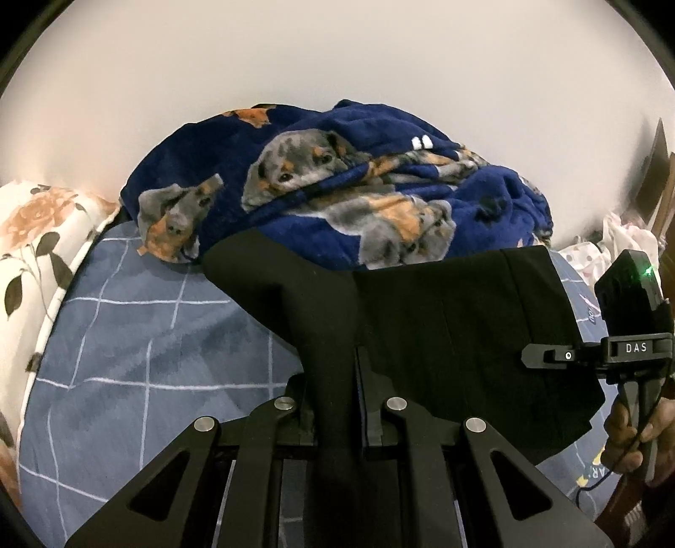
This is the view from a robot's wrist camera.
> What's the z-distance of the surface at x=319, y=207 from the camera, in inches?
11.0
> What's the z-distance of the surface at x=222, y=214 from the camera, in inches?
9.7
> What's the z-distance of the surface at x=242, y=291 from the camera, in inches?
5.0
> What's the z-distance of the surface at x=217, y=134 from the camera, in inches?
9.7
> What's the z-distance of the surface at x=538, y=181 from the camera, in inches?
20.3
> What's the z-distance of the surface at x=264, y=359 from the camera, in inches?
9.2
